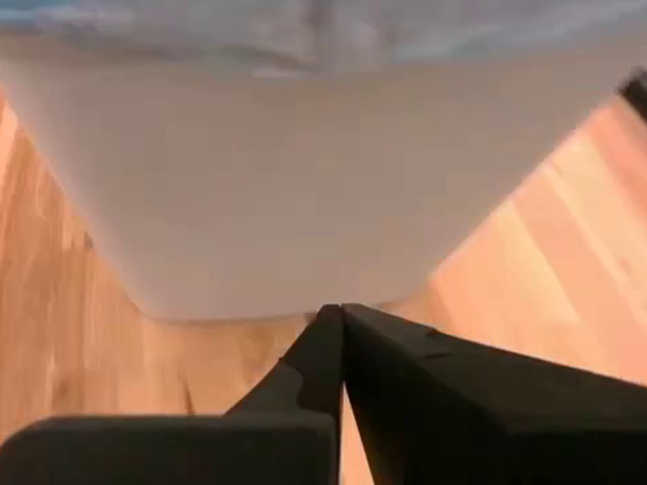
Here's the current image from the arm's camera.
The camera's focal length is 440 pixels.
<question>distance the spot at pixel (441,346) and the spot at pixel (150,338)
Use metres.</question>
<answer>approximately 0.199 meters</answer>
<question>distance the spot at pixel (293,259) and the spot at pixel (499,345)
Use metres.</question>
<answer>approximately 0.150 meters</answer>
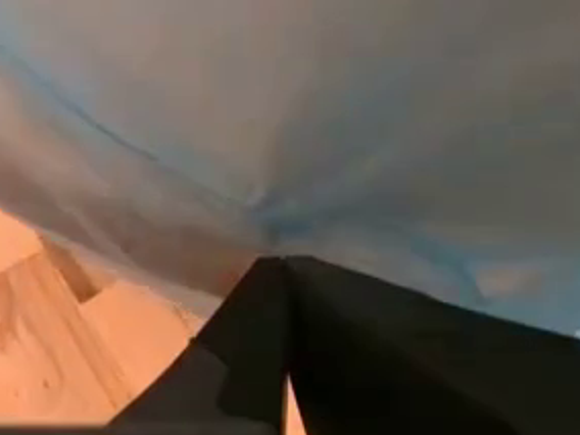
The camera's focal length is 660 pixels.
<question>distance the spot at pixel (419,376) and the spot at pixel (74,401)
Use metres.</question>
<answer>approximately 0.246 meters</answer>
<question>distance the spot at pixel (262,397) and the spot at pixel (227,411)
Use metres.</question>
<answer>approximately 0.005 meters</answer>
